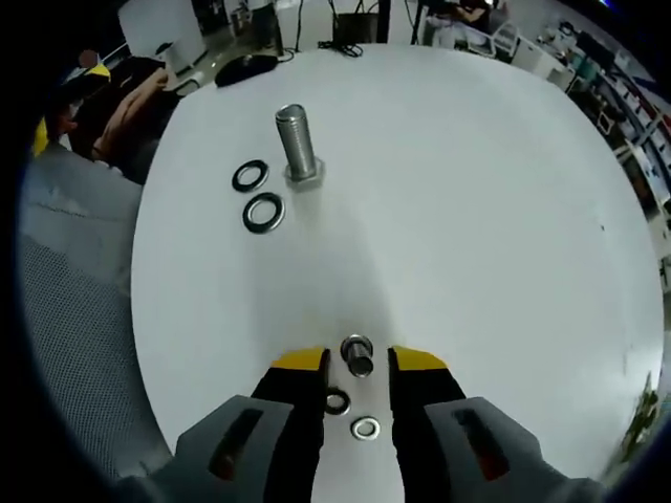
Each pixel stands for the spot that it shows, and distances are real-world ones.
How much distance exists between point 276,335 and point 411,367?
0.294 feet

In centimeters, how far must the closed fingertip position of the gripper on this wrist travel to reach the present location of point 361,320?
1.5

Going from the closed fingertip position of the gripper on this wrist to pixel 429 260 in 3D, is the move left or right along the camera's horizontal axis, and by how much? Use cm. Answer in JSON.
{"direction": "right", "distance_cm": 4.4}

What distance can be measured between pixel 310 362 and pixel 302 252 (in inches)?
3.24

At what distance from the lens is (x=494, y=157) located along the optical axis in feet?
0.62

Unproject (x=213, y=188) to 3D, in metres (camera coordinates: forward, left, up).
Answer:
(0.174, 0.130, 0.059)

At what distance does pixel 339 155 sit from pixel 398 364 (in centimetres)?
16.7

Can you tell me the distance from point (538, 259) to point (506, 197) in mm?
66

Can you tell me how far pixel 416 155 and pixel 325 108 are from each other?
116 mm

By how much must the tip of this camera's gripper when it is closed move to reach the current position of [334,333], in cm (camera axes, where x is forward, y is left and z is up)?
(0.6, 2.2, 0.3)

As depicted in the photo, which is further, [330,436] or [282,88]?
[282,88]

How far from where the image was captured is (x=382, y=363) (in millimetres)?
127

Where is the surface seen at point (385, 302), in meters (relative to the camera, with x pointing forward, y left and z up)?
(0.141, -0.022, -0.034)

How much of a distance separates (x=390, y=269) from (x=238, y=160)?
173 millimetres

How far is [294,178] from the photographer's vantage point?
0.16 metres

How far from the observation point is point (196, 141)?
0.662 ft

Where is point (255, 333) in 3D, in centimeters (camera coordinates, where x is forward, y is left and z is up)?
(13.3, 6.5, -5.6)

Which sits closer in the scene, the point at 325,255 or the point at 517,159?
the point at 325,255

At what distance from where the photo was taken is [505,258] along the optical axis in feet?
0.49

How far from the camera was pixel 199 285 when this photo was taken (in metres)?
0.14

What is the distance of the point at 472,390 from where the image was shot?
11.8 centimetres

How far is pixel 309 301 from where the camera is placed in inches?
5.54

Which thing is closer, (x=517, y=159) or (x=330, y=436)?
(x=330, y=436)

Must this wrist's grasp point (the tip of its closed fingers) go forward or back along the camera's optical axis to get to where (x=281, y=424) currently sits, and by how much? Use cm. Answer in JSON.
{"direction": "back", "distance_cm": 7.8}

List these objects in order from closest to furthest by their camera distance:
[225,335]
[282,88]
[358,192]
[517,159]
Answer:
[225,335], [358,192], [517,159], [282,88]

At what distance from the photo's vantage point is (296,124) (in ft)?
0.37

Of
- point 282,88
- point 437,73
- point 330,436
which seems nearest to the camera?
point 330,436
